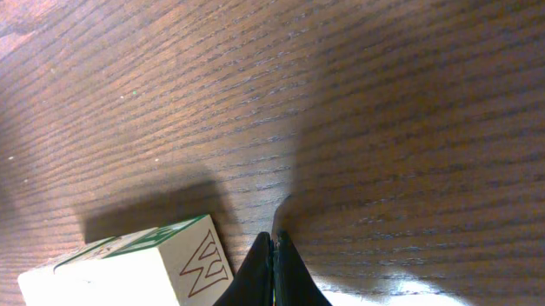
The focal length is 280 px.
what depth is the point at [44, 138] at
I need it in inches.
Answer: Approx. 5.7 in
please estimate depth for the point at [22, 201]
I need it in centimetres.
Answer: Approx. 16.5 cm
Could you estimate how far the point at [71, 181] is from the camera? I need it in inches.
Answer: Approx. 5.6 in
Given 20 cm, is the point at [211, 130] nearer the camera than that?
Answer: Yep
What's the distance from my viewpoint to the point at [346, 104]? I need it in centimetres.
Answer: Approx. 8.2 cm
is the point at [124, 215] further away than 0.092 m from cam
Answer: Yep
